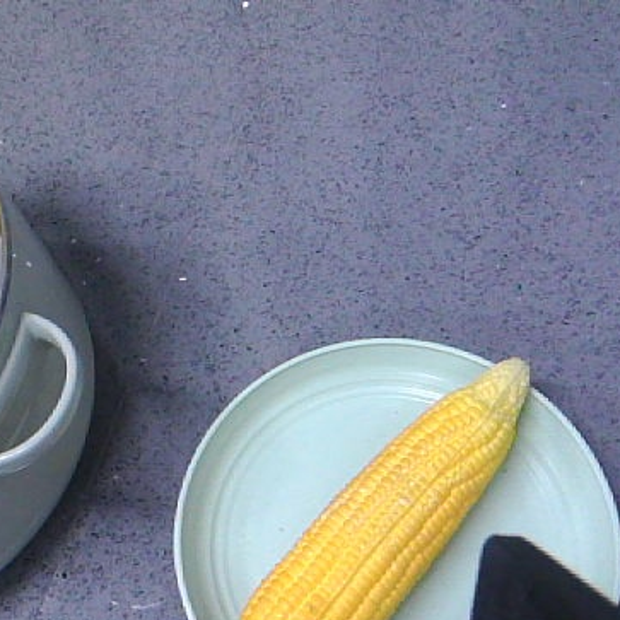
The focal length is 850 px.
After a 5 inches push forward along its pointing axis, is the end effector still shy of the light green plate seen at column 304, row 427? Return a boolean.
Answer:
True
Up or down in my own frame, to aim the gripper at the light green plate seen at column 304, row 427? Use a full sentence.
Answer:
To aim directly at the light green plate seen at column 304, row 427, the end effector must shift, in its own frame, down.
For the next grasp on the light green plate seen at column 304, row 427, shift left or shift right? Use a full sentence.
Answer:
With respect to the fingers, the light green plate seen at column 304, row 427 is located on the right.
